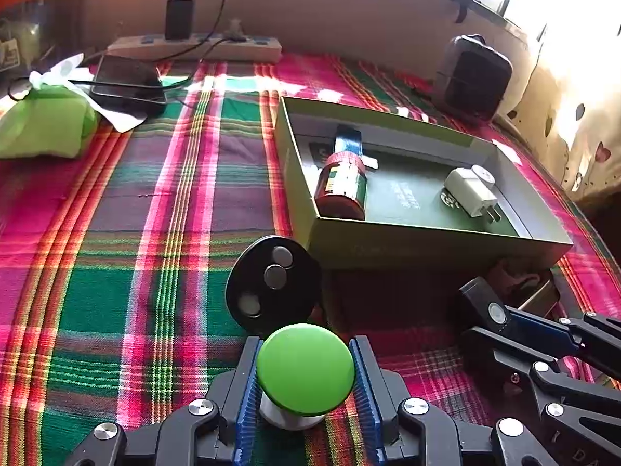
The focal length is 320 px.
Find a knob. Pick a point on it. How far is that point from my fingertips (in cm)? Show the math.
Where the fingertips would meet: pixel (303, 346), depth ≈ 13.1 cm
Knob: pixel (305, 370), depth ≈ 10.1 cm
Ahead = object depth - fingertip depth = 10.1 - 13.1 = -3.0 cm
Right of the fingertips ≈ 0.1 cm
Down from the fingertips ≈ 0.0 cm
Distance = √(ahead² + right² + down²) = √((-3.0)² + 0.1² + 0.0²) = 3.0 cm
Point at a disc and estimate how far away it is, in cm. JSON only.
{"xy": [273, 284], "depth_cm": 13.3}
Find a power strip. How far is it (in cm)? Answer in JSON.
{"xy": [196, 49], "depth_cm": 35.3}
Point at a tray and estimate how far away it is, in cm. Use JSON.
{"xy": [409, 243], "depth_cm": 16.5}
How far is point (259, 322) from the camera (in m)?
0.136
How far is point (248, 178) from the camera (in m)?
0.210
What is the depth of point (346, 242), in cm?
15.7
